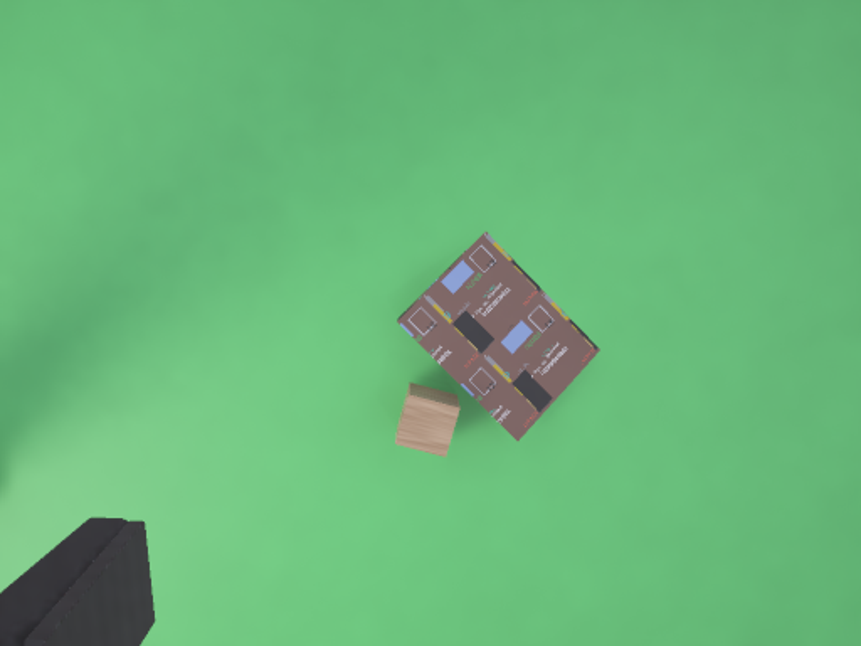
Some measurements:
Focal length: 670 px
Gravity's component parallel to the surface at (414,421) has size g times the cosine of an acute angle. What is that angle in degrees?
90 degrees
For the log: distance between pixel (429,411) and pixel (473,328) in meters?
0.06 metres
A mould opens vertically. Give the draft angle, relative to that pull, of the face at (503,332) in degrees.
76 degrees
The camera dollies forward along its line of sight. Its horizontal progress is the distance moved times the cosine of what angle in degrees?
82 degrees
